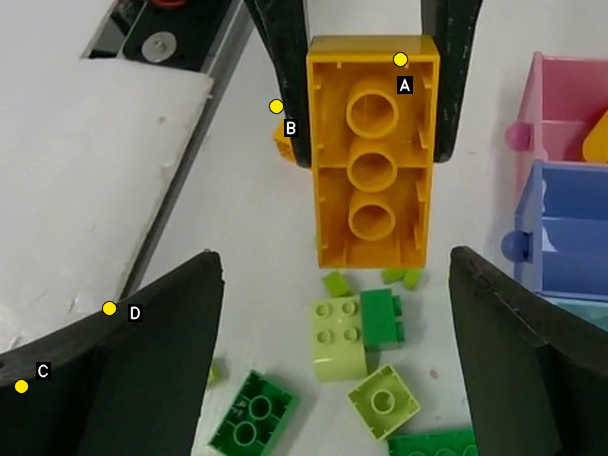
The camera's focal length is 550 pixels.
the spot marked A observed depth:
13 cm
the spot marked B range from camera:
43 cm
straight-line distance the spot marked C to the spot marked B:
37 cm
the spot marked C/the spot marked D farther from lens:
the spot marked D
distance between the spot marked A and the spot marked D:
8 cm
